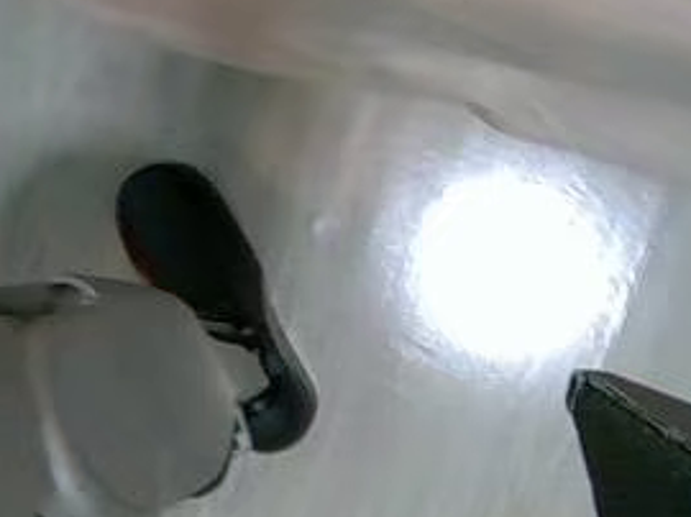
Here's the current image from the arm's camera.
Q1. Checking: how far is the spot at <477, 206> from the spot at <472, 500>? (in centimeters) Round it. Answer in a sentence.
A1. The distance from the spot at <477, 206> to the spot at <472, 500> is 19 cm.

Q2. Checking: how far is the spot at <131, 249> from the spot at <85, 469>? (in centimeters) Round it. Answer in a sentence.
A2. The distance from the spot at <131, 249> to the spot at <85, 469> is 33 cm.

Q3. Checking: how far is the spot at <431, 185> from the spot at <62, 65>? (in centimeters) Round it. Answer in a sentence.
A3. The distance from the spot at <431, 185> to the spot at <62, 65> is 24 cm.

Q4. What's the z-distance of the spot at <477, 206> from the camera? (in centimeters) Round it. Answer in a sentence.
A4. The image puts the spot at <477, 206> at a depth of 65 cm.

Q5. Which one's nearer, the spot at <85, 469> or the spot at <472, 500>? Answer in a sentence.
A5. Comparing the spot at <85, 469> with the spot at <472, 500>, the nearer to the camera is the spot at <85, 469>.

